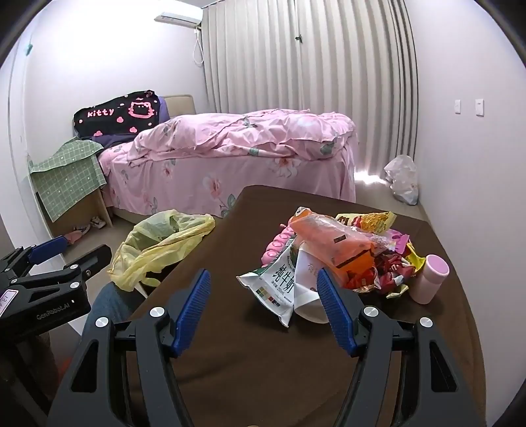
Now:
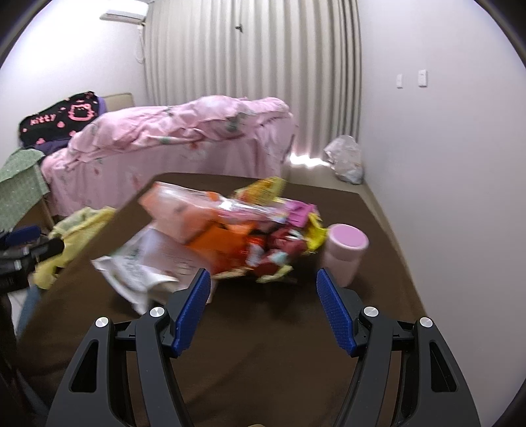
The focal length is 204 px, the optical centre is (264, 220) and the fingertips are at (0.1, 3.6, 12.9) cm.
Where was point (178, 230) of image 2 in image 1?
[332, 255]
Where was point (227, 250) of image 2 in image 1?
[361, 272]
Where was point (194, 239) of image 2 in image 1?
[345, 263]
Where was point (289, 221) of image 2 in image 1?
[394, 249]
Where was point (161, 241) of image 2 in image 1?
[311, 262]
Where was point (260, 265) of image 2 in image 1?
[386, 285]
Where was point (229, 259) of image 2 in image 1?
[361, 279]
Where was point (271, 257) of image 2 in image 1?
[393, 279]
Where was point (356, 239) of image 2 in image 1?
[444, 267]
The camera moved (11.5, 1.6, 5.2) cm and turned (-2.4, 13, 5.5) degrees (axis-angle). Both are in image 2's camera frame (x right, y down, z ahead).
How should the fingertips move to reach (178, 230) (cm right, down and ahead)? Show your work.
In image 1: (332, 255)
Lens distortion: too large to triangulate
Depth by eye ≈ 19.0 cm
Right of the camera ≈ -8.5 cm
Down from the camera ≈ 1.0 cm
From the fingertips = (right, down, depth) - fingertips = (-8.5, 1.0, 19.0) - (0.1, 3.6, 12.9) = (-8.6, -2.6, 6.1) cm
Is that point where the fingertips would close? no
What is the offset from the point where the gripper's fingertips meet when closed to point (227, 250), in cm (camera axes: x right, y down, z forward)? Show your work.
In image 1: (361, 272)
Lens distortion: too large to triangulate
Depth by eye ≈ 21.4 cm
Right of the camera ≈ -3.9 cm
Down from the camera ≈ 3.3 cm
From the fingertips = (right, down, depth) - fingertips = (-3.9, 3.3, 21.4) - (0.1, 3.6, 12.9) = (-4.0, -0.3, 8.5) cm
Is that point where the fingertips would close? no
